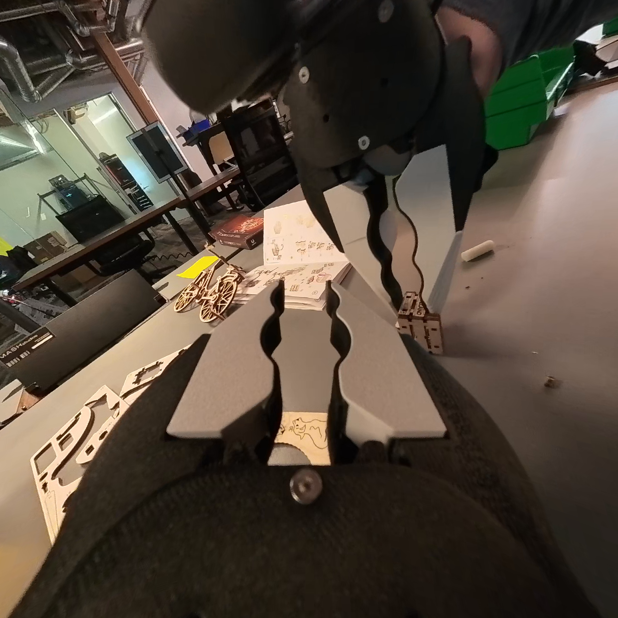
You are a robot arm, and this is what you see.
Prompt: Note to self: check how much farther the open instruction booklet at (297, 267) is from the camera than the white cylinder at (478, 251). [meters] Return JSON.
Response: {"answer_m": 0.116}

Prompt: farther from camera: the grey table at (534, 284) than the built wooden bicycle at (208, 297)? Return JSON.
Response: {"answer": false}

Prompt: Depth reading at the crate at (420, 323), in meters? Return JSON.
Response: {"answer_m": 0.165}

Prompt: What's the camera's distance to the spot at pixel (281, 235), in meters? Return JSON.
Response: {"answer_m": 0.392}

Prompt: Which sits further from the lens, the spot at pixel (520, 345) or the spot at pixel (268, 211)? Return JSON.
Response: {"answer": "spot at pixel (268, 211)"}

